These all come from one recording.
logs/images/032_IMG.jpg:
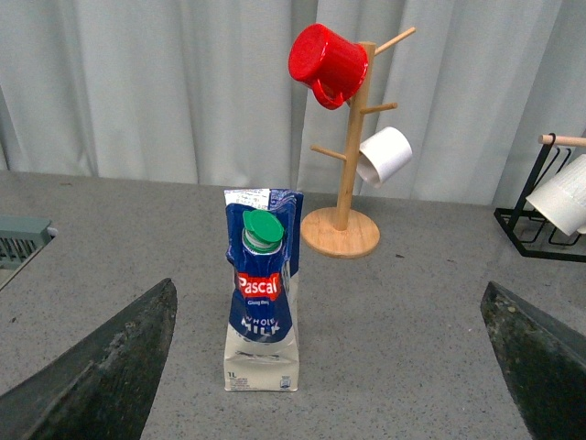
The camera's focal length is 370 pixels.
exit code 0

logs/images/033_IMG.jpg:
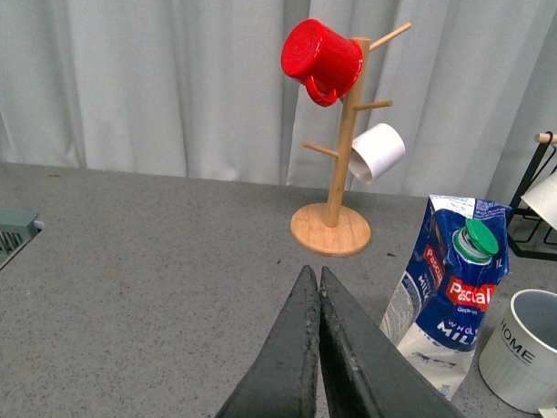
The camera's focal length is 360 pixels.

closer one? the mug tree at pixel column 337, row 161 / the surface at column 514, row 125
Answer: the mug tree at pixel column 337, row 161
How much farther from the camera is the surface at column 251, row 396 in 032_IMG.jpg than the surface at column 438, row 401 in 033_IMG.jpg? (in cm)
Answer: 30.6 cm
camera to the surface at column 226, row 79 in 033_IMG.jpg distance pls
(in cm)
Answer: 61.4 cm
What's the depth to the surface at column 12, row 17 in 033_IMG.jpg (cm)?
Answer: 58.3 cm
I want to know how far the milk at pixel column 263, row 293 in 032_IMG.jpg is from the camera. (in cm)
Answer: 27.3 cm
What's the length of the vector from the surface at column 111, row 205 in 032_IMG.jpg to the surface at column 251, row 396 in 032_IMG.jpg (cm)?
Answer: 45.0 cm
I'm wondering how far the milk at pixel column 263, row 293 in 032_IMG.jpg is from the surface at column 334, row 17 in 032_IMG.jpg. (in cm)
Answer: 46.7 cm
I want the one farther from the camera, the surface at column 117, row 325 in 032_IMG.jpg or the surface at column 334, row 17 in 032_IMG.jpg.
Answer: the surface at column 334, row 17 in 032_IMG.jpg
